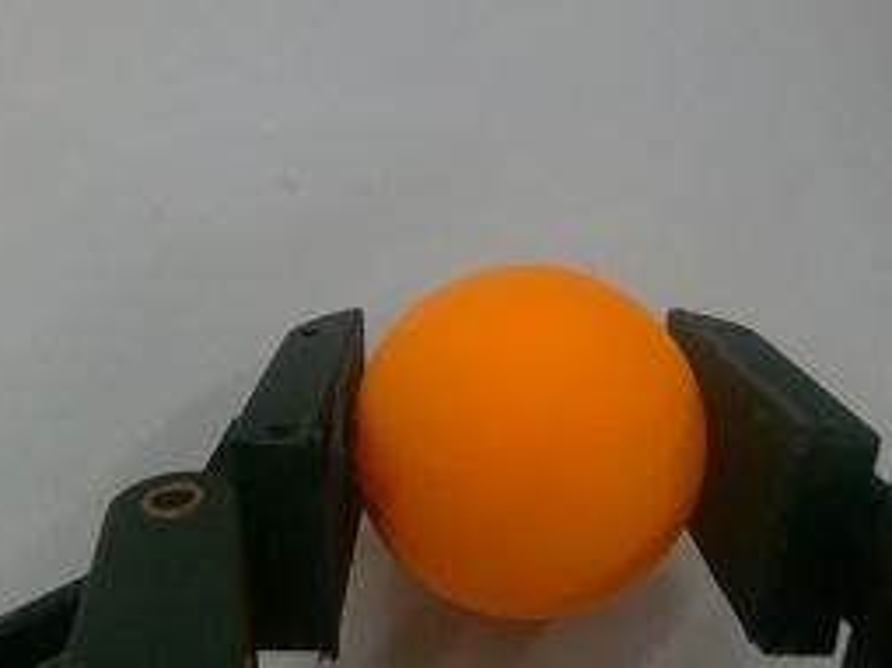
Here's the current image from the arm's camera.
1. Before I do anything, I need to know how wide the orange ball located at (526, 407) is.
The width across the orange ball located at (526, 407) works out to 36 mm.
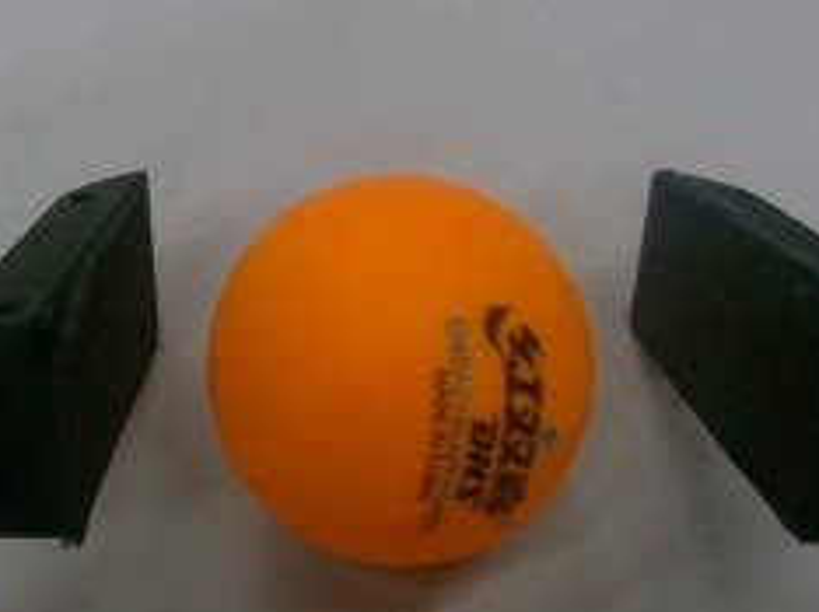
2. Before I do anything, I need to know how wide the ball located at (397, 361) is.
The width across the ball located at (397, 361) works out to 37 mm.
